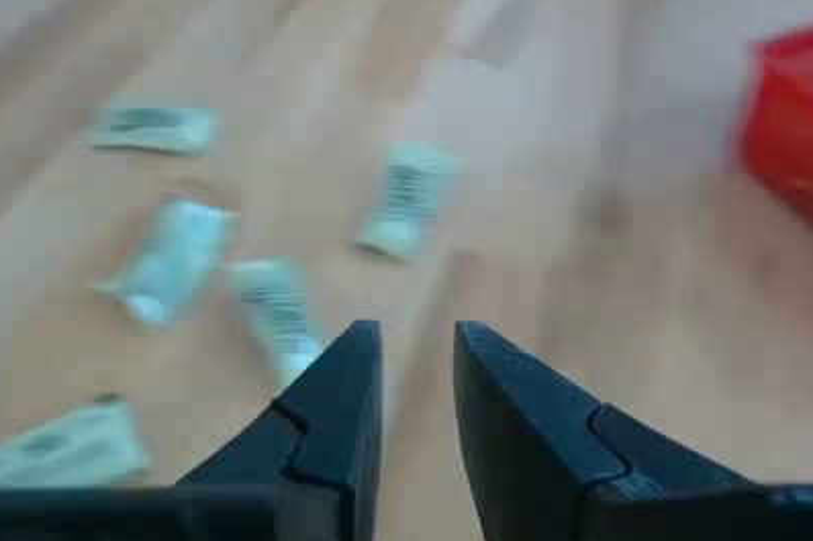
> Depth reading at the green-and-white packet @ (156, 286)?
24.5 cm
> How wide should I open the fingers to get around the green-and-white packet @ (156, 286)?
2.9 cm
